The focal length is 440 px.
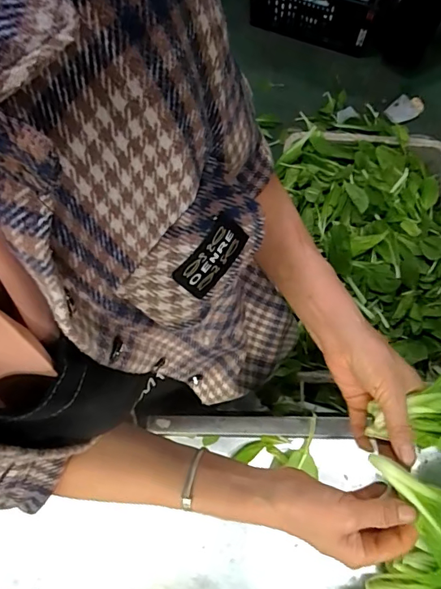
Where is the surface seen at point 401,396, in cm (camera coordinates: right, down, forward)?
(15.5, 8.2, 37.2)

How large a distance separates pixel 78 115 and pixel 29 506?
1.100 feet

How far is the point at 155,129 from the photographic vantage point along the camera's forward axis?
0.194m

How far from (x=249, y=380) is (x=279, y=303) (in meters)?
0.089

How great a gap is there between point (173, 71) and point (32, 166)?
7.7 centimetres

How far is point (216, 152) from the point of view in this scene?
24.3 cm

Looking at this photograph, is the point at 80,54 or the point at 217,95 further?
the point at 217,95

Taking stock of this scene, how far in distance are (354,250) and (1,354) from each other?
3.007 ft

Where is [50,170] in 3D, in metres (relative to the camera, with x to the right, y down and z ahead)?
(-0.054, -0.042, 0.143)

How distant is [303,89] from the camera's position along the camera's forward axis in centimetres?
146.8

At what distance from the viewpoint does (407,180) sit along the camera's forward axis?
1074mm

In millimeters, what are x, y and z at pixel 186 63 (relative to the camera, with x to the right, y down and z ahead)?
(-13, -102, 185)

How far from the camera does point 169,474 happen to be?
1.280ft

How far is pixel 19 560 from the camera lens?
54.0cm

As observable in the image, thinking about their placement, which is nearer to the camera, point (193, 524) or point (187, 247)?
point (187, 247)

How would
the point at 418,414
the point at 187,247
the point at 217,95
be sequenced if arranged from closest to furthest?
the point at 217,95 < the point at 187,247 < the point at 418,414

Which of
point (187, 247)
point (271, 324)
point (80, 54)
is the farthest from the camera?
point (271, 324)

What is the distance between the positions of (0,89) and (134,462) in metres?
0.333

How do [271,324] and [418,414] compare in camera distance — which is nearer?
[418,414]

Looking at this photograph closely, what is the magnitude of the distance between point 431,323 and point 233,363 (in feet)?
2.432

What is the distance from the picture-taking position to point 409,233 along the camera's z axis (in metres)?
1.026

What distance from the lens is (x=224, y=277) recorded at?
0.881ft

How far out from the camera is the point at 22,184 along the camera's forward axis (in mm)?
153
